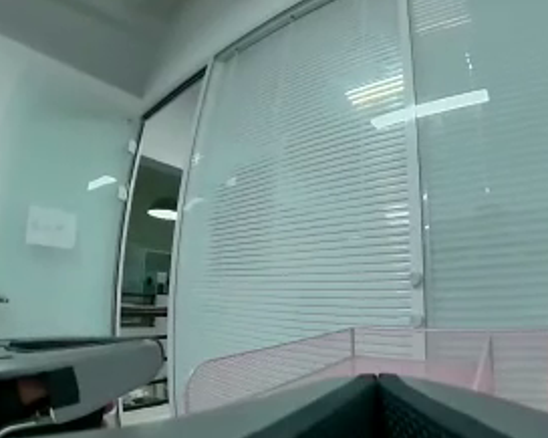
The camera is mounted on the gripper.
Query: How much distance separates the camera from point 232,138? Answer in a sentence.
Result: It's roughly 1277 mm from the lens.
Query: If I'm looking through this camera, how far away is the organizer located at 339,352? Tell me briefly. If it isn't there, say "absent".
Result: Somewhere near 404 mm.
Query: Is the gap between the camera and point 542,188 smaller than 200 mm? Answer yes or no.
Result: no
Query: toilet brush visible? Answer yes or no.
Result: no
